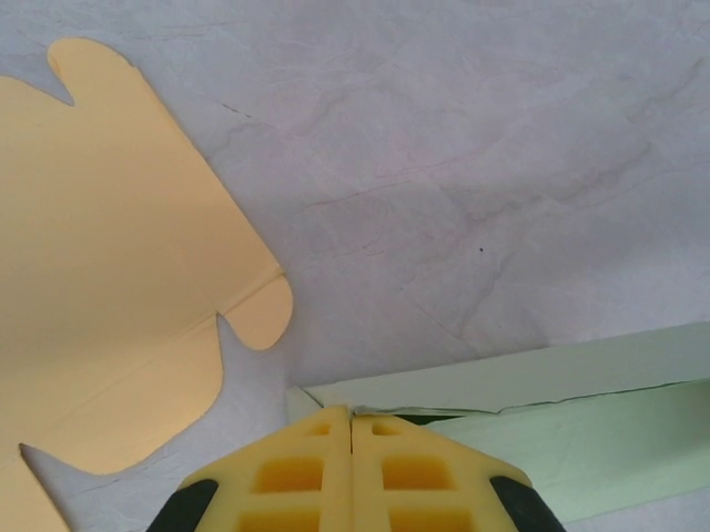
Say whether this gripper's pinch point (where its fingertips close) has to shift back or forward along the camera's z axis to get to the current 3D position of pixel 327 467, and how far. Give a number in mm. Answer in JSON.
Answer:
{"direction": "back", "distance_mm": 25}

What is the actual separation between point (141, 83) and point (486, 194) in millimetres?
212

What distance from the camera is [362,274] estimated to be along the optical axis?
0.242 meters

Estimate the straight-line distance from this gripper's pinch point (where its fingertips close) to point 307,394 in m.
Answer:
0.128

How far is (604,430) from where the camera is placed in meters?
0.113

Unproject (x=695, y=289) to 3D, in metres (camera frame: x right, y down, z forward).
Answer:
(0.223, 0.014, 0.277)

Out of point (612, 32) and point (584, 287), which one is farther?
point (612, 32)

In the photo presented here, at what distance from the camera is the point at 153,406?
208 millimetres

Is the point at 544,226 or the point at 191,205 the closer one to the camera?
the point at 191,205

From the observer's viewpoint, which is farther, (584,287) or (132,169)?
(584,287)

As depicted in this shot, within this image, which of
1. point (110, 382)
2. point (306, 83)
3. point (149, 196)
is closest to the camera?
point (110, 382)

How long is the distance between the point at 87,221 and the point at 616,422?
0.792ft

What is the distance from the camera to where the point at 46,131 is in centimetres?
23.0

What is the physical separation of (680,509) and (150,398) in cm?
29.2

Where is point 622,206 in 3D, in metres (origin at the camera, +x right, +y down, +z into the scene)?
(0.180, -0.040, 0.283)

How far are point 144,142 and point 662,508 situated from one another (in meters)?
0.351

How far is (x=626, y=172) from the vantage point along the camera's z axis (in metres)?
0.289

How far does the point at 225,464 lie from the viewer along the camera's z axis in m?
0.068

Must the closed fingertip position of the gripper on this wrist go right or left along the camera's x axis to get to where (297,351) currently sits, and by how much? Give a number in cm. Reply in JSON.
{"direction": "left", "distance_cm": 2.7}

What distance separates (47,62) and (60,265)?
4.61 inches

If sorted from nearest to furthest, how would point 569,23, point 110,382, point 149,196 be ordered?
point 110,382, point 149,196, point 569,23

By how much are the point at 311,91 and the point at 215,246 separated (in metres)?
0.112

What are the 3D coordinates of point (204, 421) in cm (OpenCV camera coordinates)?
(-7.0, 7.5, 21.1)

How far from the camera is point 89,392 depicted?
20.5 cm

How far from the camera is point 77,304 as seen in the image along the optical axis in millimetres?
213

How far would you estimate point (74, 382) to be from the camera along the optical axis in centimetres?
20.5

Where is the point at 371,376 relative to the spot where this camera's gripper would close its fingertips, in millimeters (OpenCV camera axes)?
(11, 22, 137)
